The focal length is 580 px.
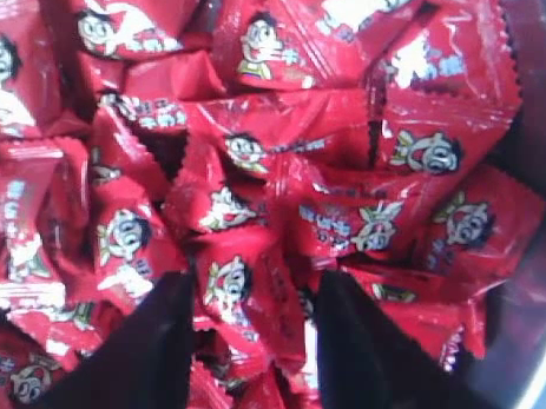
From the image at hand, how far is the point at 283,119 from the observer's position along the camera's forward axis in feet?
0.461

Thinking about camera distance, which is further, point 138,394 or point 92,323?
point 92,323

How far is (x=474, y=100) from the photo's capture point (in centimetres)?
13.3

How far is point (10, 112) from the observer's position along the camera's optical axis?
14.1 centimetres

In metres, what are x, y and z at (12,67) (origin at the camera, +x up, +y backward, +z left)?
(0.033, -0.136, 0.062)

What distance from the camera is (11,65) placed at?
0.135 m

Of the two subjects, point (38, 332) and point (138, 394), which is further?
point (38, 332)

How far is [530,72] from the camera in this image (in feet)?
0.407

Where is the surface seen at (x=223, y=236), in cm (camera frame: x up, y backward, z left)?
(-0.8, -14.8, 1.3)

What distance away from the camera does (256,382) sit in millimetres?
167

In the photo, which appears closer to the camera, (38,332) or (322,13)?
(322,13)

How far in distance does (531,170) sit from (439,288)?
35mm

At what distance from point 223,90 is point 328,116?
28 mm

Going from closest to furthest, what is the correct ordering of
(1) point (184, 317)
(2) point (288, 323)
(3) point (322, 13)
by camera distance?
1. (1) point (184, 317)
2. (3) point (322, 13)
3. (2) point (288, 323)

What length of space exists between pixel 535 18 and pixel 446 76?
0.075 ft

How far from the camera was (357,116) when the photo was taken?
14.0cm

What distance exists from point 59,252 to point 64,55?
5.0 cm

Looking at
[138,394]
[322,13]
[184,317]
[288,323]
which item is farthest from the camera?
[288,323]

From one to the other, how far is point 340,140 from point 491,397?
0.232ft

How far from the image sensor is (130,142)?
14.8 centimetres

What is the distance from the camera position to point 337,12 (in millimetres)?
125

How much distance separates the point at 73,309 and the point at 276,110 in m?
0.075

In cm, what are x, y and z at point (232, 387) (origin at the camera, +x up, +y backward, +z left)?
(-5.0, -16.5, 1.1)
